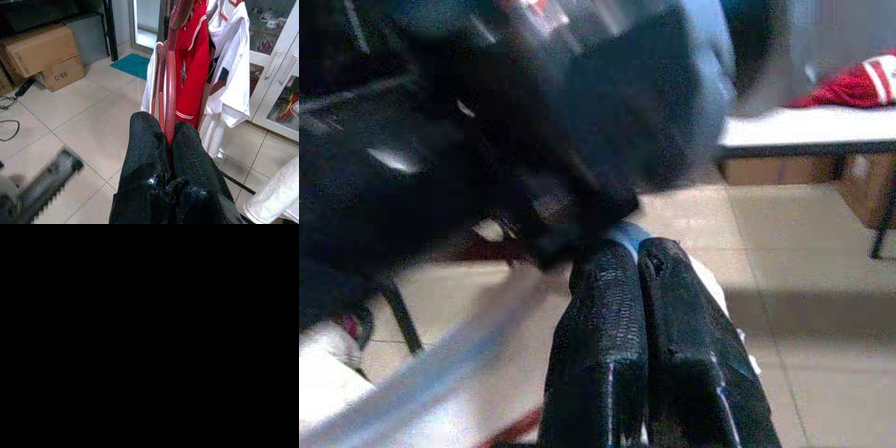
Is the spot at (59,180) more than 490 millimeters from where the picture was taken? No
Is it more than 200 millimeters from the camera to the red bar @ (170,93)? No
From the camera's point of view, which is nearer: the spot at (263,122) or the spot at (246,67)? The spot at (246,67)
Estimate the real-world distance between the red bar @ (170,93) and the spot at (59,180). Roughly 190 millimeters
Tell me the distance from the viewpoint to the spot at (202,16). Roughly 481 millimeters
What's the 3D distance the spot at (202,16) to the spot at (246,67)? Roughly 183 millimeters
